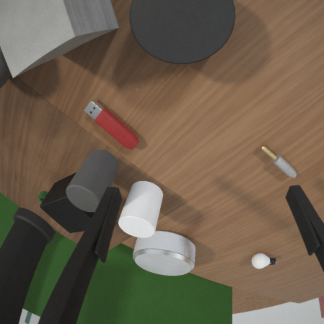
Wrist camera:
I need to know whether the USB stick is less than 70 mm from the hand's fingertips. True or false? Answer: false
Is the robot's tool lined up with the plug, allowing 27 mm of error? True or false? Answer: false
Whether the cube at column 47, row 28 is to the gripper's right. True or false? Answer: false
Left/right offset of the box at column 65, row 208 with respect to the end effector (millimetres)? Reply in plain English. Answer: Relative to the jaws, the side-to-side position of the box at column 65, row 208 is 135 mm left.
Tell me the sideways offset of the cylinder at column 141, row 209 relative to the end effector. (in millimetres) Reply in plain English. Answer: The lateral shift required before the jaws line up with the cylinder at column 141, row 209 is 51 mm left.
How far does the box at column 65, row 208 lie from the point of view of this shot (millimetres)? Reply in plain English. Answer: In this image, the depth of the box at column 65, row 208 is roughly 177 mm.
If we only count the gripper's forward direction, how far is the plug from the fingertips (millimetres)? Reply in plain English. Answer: Counting only the direction the gripper points, the plug is ahead of the jaw tips by 48 mm.
